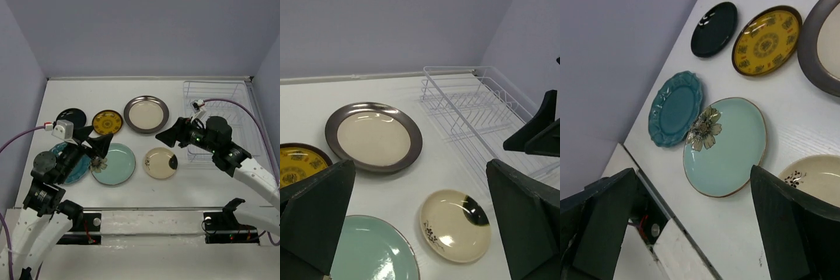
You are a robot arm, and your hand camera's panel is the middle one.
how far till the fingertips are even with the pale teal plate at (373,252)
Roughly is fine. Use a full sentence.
The forward offset of the pale teal plate at (373,252) from the gripper's fingertips along the gripper's pointing direction is 2 centimetres.
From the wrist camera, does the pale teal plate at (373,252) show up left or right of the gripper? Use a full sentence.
Relative to the gripper, the pale teal plate at (373,252) is on the left.
